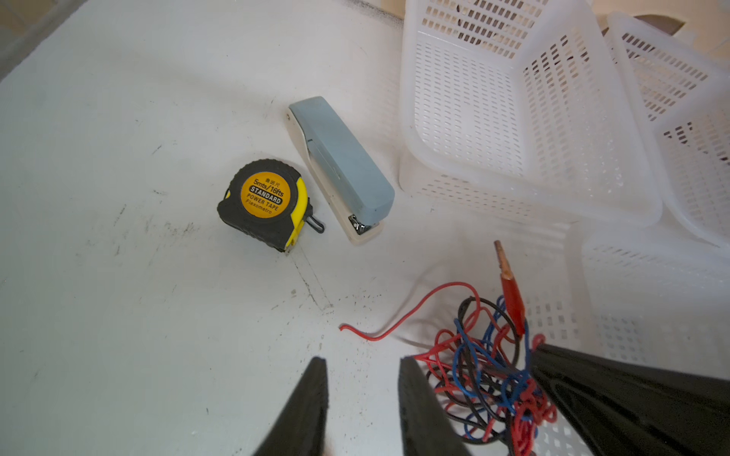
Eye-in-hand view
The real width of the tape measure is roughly nine centimetres.
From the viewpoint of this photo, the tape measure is twenty-two centimetres away.
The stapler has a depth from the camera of twenty-one centimetres.
